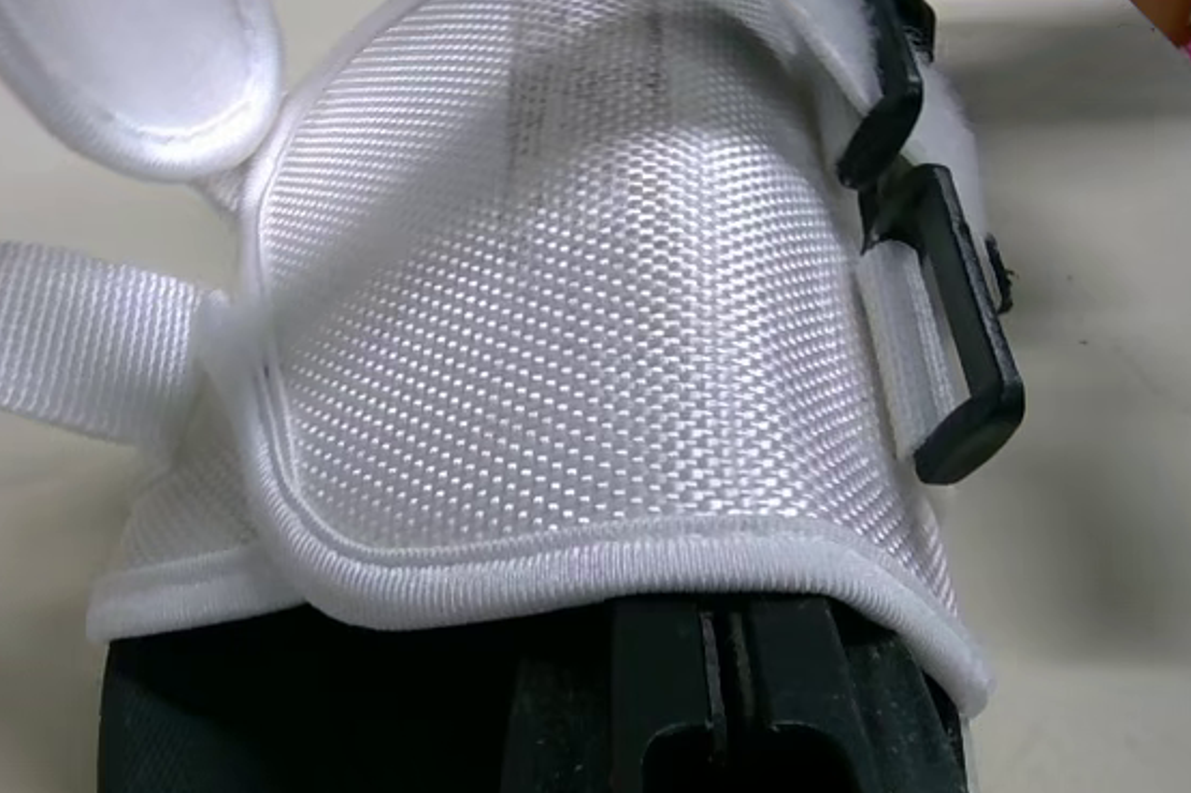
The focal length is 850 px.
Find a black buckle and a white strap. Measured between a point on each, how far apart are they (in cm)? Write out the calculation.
Black buckle: at (916, 211), depth ≈ 8.9 cm
White strap: at (37, 332), depth ≈ 10.0 cm
Offset in the image plane ≈ 10.2 cm
Depth offset = 10.0 - 8.9 = 1.1 cm
Distance = √(offset in the image plane² + depth offset²) = √(10.2² + 1.1²) = 10.3 cm
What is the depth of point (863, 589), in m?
0.070
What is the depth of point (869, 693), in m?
0.064
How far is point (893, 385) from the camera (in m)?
0.086
